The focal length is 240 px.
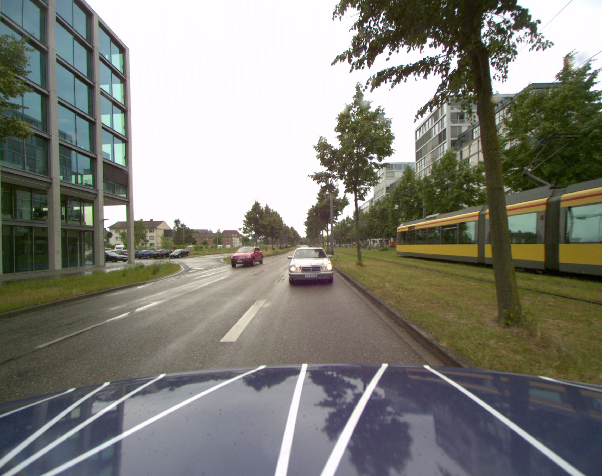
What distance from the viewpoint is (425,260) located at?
59.6 ft

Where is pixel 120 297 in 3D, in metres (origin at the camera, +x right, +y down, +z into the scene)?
(-6.50, 2.15, 8.63)

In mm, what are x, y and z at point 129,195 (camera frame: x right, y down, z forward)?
(-19520, -4786, 27693)

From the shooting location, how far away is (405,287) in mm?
7725

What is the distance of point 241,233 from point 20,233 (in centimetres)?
2069

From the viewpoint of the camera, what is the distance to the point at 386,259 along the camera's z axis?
20685mm

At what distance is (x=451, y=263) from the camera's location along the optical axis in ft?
52.5

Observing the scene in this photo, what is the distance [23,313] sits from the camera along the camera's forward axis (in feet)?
21.1

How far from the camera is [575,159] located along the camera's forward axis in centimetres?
1397

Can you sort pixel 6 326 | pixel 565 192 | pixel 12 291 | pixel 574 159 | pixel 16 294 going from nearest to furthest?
1. pixel 6 326
2. pixel 565 192
3. pixel 16 294
4. pixel 12 291
5. pixel 574 159

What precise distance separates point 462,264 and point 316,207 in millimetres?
20077

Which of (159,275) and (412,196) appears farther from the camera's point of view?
(412,196)

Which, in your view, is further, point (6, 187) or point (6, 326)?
point (6, 187)

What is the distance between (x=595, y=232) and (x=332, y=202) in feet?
80.1

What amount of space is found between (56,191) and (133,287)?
1678cm

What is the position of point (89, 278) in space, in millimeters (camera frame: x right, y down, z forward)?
(-12433, 2403, 14183)

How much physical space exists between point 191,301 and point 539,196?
13481 mm

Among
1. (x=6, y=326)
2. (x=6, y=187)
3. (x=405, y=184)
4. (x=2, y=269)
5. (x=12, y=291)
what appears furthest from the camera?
(x=405, y=184)

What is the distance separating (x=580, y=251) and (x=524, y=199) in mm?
3087

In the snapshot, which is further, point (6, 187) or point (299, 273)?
point (6, 187)

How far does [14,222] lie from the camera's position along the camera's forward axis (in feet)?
60.2

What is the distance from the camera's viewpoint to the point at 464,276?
9.89 metres

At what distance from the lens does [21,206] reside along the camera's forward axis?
19555mm
